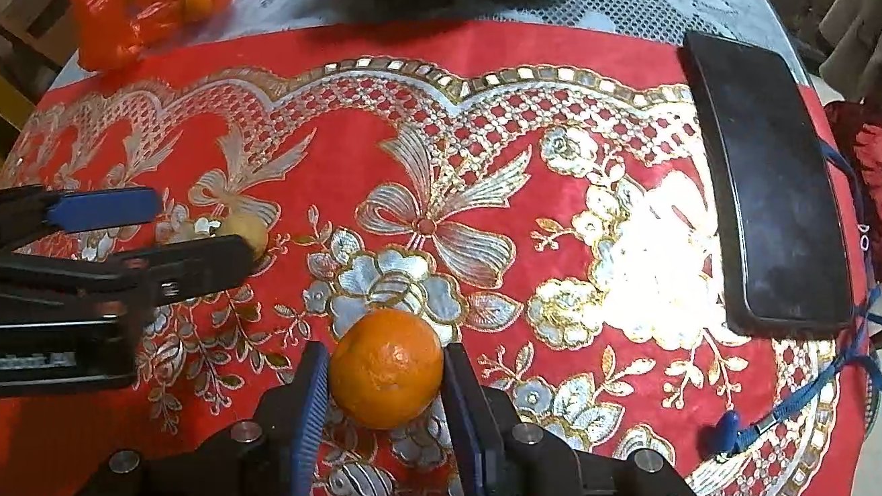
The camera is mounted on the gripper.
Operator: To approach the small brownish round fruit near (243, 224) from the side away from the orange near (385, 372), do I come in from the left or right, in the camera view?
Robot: Left.
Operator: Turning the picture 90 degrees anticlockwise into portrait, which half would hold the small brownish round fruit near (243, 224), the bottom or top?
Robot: Bottom.
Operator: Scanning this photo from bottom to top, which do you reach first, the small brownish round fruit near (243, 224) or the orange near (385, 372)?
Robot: The orange.
